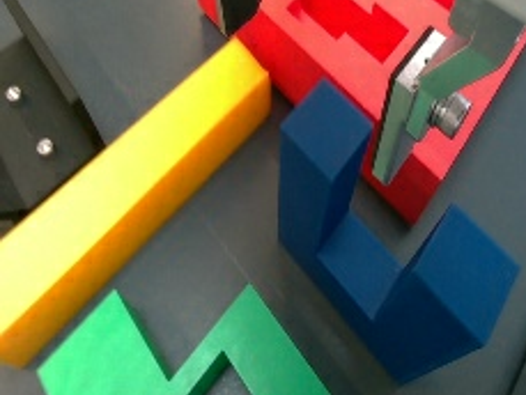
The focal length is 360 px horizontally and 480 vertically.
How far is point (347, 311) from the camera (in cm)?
20.8
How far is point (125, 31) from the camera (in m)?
0.312
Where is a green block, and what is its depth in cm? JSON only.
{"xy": [104, 384], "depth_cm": 17.6}
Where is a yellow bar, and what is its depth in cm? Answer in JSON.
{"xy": [65, 251], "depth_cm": 19.5}
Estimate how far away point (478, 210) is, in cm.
25.6
